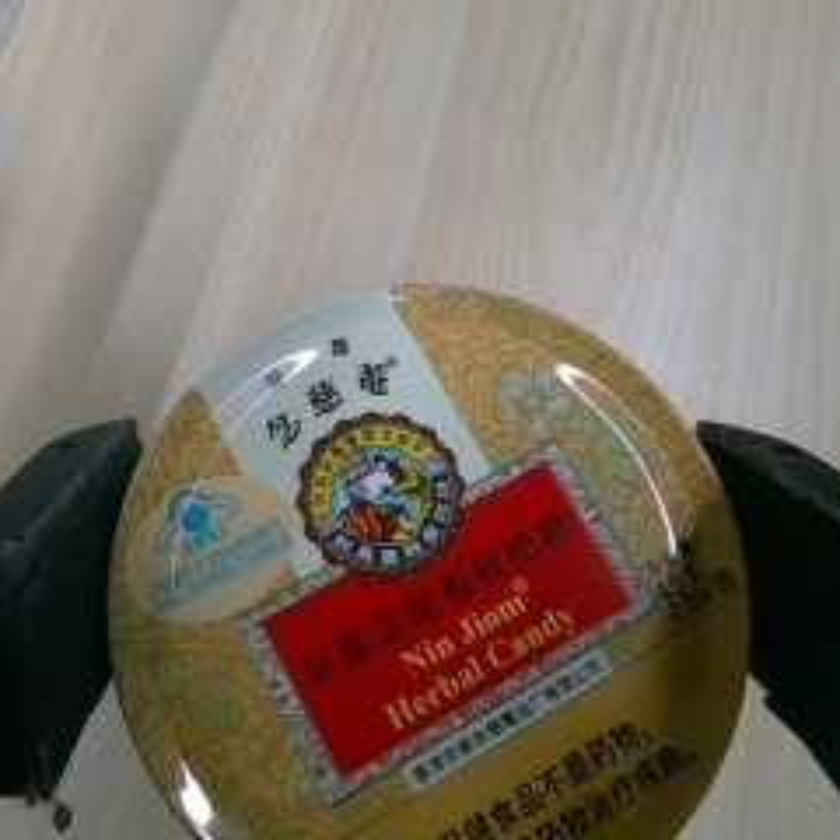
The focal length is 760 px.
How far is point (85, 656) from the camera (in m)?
0.080
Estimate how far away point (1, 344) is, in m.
0.156
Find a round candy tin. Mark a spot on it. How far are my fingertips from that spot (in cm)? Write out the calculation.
Where the fingertips would meet: at (411, 470), depth ≈ 11.4 cm
Round candy tin: at (432, 586), depth ≈ 7.7 cm
Forward = object depth − fingertip depth = 7.7 − 11.4 = -3.7 cm
Right of the fingertips ≈ -0.1 cm
Down from the fingertips ≈ 0.9 cm
Distance = √(forward² + right² + down²) = √((-3.7)² + (-0.1)² + 0.9²) = 3.8 cm
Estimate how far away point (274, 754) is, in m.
0.075
